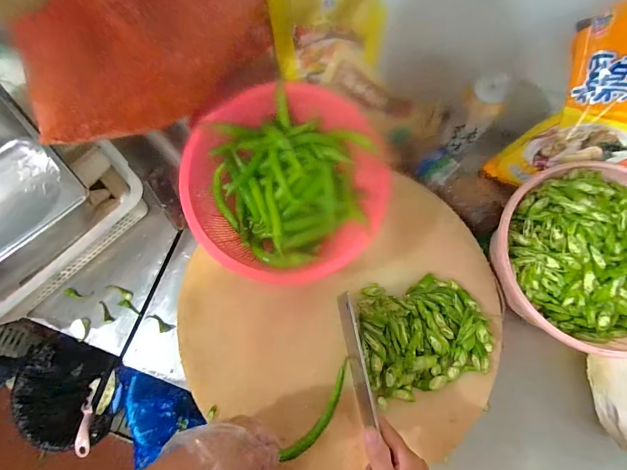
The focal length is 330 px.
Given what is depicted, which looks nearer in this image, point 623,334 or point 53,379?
point 623,334

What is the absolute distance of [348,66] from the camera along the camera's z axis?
1.857 feet

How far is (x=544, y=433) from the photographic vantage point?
0.48 m

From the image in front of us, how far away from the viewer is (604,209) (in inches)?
17.46

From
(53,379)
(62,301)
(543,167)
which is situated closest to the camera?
(543,167)

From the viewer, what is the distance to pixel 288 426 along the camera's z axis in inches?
17.81

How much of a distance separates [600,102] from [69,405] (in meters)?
1.47

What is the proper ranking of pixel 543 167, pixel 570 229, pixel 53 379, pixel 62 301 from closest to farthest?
pixel 570 229 → pixel 543 167 → pixel 62 301 → pixel 53 379

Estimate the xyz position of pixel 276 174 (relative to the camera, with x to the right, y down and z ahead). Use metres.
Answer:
(-0.051, -0.084, 0.461)

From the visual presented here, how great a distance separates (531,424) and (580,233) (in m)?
0.28

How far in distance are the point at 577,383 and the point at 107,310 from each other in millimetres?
738

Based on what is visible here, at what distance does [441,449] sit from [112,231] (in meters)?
0.59

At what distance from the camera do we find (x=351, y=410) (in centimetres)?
45.8

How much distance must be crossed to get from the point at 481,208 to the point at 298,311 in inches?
12.72

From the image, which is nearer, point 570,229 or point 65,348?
point 570,229

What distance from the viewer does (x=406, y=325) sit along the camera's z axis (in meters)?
0.47

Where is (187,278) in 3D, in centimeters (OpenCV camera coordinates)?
(-19.0, 6.6, 50.0)

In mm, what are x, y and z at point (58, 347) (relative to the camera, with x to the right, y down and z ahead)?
(-761, 335, 987)

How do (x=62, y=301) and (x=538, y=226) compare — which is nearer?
(x=538, y=226)

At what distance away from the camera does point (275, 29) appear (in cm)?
50.8

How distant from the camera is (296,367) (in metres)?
0.47

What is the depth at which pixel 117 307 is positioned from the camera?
21.59 inches

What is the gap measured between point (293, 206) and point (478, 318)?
1.003 feet
